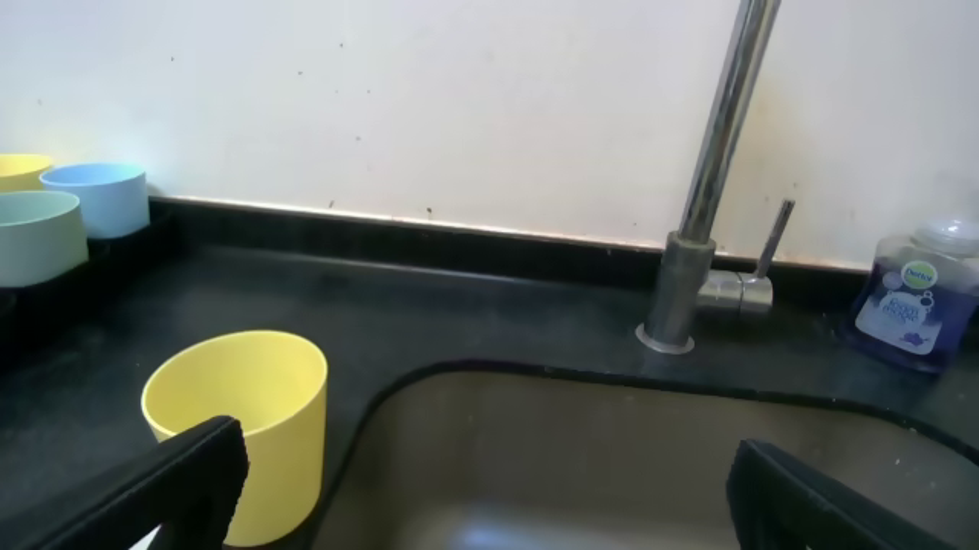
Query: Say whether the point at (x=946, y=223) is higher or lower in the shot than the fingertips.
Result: Higher.
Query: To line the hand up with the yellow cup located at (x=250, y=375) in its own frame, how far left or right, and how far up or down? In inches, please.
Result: 5.0 inches to the left / 3.6 inches down.
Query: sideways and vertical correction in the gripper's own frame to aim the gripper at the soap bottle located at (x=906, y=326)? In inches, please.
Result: 12.7 inches to the right / 5.6 inches down.
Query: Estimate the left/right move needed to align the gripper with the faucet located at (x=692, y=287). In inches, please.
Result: 5.9 inches to the right.
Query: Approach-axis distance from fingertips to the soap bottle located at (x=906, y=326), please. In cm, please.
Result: 25.8 centimeters.
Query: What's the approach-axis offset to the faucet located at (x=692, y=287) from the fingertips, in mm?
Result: 261 millimeters.
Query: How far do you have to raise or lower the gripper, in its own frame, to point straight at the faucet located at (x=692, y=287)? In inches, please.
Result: 4.4 inches down.
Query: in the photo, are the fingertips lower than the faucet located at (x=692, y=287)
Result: Yes.
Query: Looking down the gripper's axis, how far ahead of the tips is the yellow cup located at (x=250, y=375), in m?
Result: 0.129 meters.
